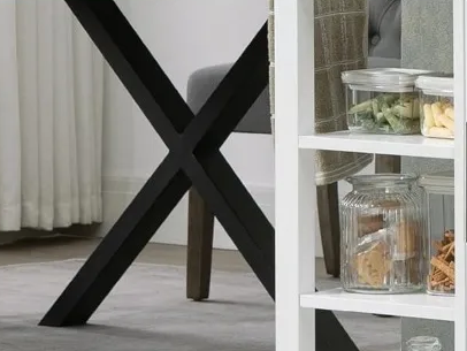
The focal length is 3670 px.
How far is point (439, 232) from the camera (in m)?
4.818
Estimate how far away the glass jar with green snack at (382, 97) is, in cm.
472.8
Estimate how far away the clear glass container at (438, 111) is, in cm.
464.1
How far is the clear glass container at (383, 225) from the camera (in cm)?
477.0
